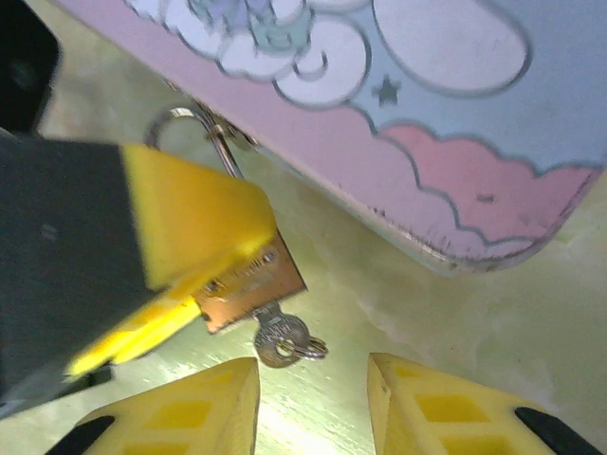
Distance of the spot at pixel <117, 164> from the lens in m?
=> 0.08 meters
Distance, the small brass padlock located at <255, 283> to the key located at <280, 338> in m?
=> 0.02 meters
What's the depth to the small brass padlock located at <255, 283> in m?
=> 0.10 meters
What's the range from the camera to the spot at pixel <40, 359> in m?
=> 0.07 meters
